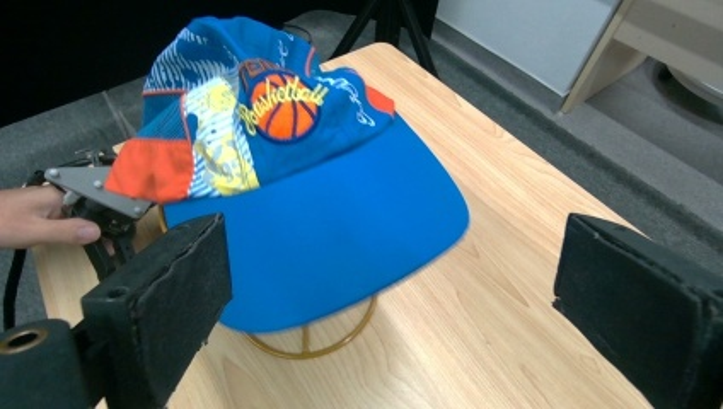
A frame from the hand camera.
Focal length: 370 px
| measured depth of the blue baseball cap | 16.7 cm |
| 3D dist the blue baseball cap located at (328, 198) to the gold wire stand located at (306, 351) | 24.1 cm |
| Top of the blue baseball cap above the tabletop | 27.1 cm |
